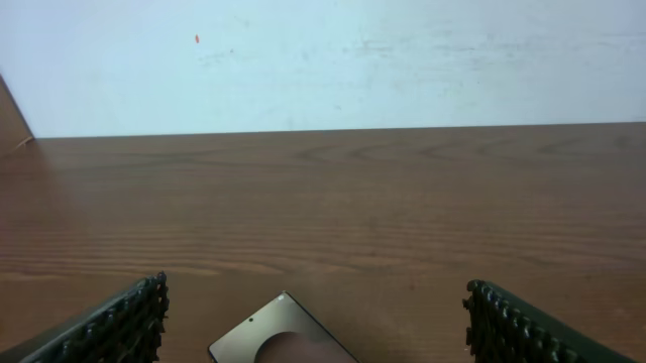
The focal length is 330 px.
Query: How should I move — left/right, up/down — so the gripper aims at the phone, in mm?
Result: Left by 33mm, down by 144mm
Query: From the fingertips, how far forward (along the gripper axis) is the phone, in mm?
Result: 102mm
